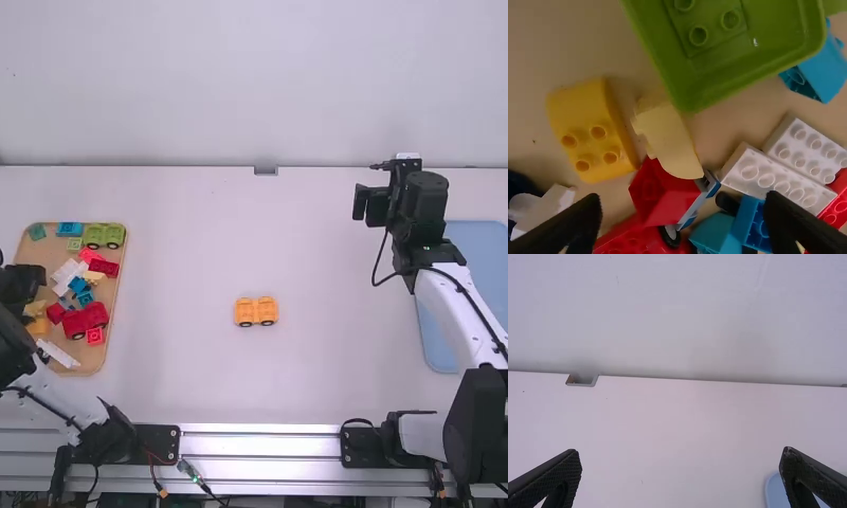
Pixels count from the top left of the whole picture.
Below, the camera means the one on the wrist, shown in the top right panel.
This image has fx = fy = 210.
Question: lateral delta fingertips to the red block @ (656, 190)
Use cm. Answer in a sentence.
Answer: The left/right gap between the gripper fingers and the red block @ (656, 190) measures 1.7 cm left.

Question: How far should I advance the hand so its fingertips are level with the yellow block @ (592, 130)? Use cm. Answer in a sentence.
Answer: Moving straight along its axis, the tool tip reaches the level of the yellow block @ (592, 130) after 3.6 cm.

Question: Which direction, up or down in its own view, must the hand go to point right at the yellow block @ (592, 130)? Answer in a sentence.
Answer: To be aimed dead at the yellow block @ (592, 130), I should move in my camera view up.

Question: I'd like the distance from the camera to the red block @ (656, 190). Use cm. Answer in a sentence.
Answer: Looking through the camera, the red block @ (656, 190) is about 13.6 cm away.

Question: For alignment with the yellow block @ (592, 130), would you move the gripper left or right? Answer in a sentence.
Answer: The lateral correction needed for the yellow block @ (592, 130) is to the left.

